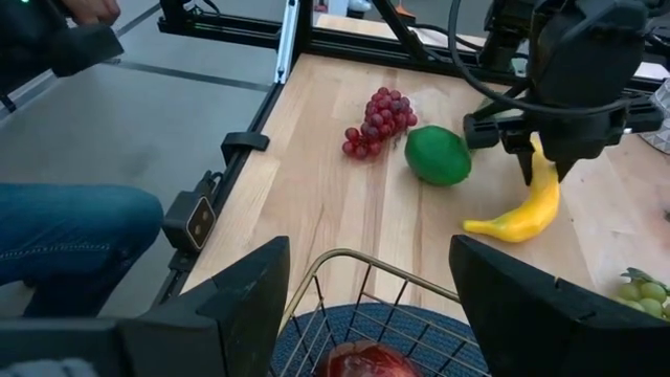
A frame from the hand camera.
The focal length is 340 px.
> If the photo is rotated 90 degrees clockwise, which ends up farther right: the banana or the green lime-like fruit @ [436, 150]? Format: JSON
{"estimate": "the green lime-like fruit"}
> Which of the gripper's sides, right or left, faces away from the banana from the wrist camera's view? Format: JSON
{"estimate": "left"}
